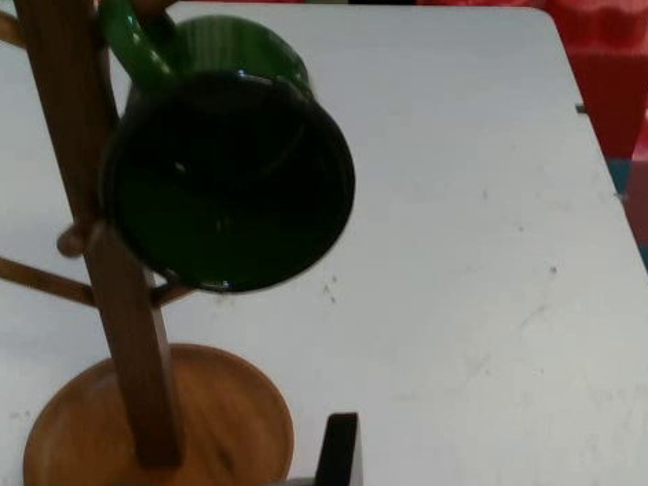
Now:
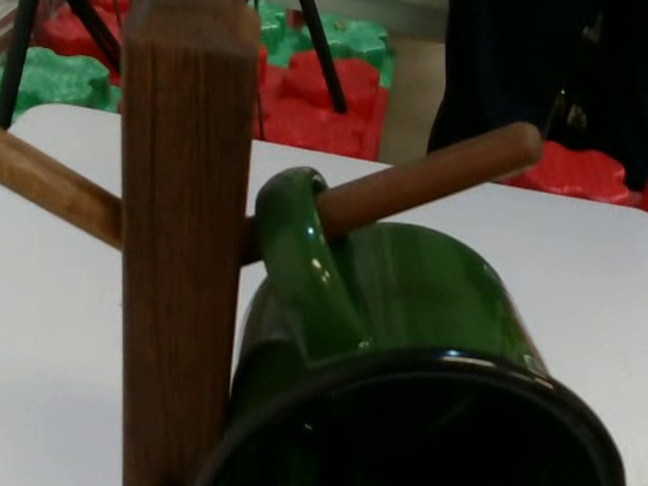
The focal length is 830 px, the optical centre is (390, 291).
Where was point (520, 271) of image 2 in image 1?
[421, 79]
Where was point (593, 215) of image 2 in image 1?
[487, 20]
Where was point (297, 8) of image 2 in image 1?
out of view
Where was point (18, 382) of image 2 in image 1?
[12, 226]
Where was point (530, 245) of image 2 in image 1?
[430, 56]
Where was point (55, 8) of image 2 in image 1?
out of view
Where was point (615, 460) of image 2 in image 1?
[336, 129]
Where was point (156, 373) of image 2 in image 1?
[66, 126]
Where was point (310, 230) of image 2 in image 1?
[129, 18]
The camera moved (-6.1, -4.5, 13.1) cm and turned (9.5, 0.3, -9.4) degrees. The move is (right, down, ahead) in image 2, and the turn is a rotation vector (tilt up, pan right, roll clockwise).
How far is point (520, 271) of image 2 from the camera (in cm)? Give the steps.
Match in image 1: (421, 79)
Lens distortion: small
Corrected for the turn = (421, 79) rotated by (-9.5, -0.3, 9.4) degrees = (438, 228)
Parallax in x = 438 − 520 = -82 px
Pixels from centre = 438 − 390 = 48 px
Depth = (focal length × move right − pixels from centre × move ahead) ÷ parallax = (830 × (-6.1) − 48 × 13.1) ÷ (-82) = (-5063 − 628.8) ÷ (-82) = -5691.8 ÷ (-82) = 69.4 cm
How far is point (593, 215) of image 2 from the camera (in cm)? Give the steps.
Match in image 1: (487, 20)
Lens distortion: small
Corrected for the turn = (487, 20) rotated by (-9.5, -0.3, 9.4) degrees = (509, 183)
Parallax in x = 509 − 593 = -84 px
Pixels from centre = 509 − 390 = 119 px
Depth = (focal length × move right − pixels from centre × move ahead) ÷ parallax = (830 × (-6.1) − 119 × 13.1) ÷ (-84) = (-5063 − 1558.9) ÷ (-84) = -6621.9 ÷ (-84) = 78.8 cm
